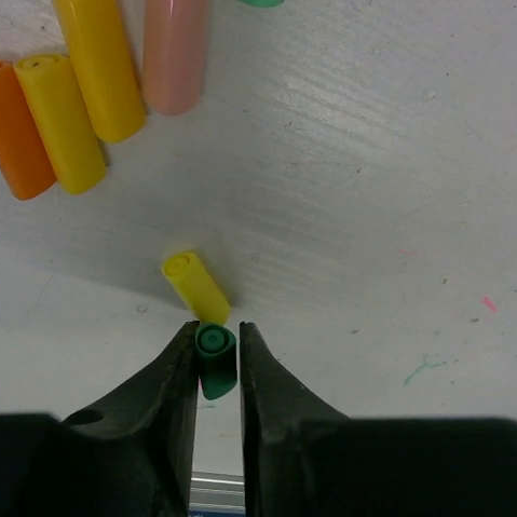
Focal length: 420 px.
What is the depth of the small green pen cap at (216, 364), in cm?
13.6
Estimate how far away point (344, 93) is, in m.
0.105
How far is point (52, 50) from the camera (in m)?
0.093
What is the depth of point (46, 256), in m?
0.135
